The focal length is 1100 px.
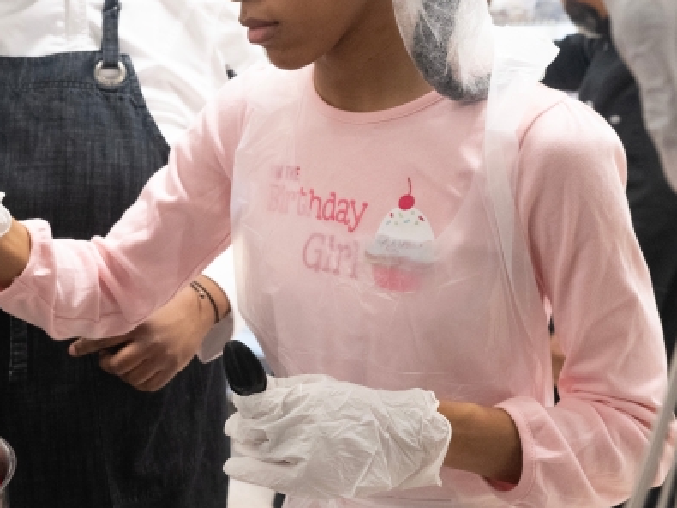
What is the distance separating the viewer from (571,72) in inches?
127

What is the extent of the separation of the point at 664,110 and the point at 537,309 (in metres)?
0.57

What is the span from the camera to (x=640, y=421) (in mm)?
959

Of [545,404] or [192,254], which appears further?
[192,254]

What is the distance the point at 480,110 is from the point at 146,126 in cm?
52

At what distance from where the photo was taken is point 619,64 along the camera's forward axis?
99.5 inches

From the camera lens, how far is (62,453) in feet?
4.41

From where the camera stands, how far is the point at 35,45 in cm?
138

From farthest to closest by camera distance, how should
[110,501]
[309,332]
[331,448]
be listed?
[110,501], [309,332], [331,448]

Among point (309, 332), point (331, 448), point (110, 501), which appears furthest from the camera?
point (110, 501)

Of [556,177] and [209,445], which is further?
[209,445]

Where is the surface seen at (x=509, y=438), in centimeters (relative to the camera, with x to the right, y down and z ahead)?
(14, 15, 94)

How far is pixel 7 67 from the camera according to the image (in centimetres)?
136

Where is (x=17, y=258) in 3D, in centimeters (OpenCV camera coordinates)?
(-33, 1, 109)

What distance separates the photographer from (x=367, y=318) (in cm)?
102

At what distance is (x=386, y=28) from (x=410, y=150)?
13 centimetres

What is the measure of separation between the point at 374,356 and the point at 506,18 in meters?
4.81

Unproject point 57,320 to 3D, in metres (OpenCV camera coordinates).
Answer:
(-0.29, 0.07, 1.13)

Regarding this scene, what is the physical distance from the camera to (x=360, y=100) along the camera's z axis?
108 cm

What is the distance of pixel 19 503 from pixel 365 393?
2.11ft

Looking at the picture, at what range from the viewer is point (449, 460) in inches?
36.2

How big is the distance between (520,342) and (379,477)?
0.22 meters
